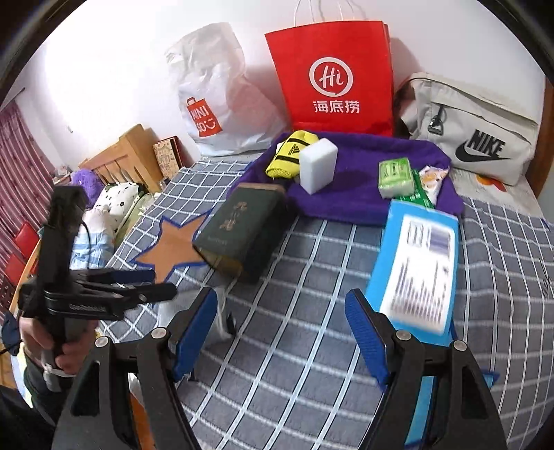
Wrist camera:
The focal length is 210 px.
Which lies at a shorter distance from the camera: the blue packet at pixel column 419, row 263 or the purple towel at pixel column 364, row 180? the blue packet
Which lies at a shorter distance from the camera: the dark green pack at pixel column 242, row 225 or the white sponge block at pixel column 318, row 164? the dark green pack
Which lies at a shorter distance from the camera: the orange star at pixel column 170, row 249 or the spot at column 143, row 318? the spot at column 143, row 318
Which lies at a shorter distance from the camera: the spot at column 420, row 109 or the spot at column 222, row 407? the spot at column 222, row 407
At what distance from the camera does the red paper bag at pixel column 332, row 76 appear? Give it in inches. 12.3 in
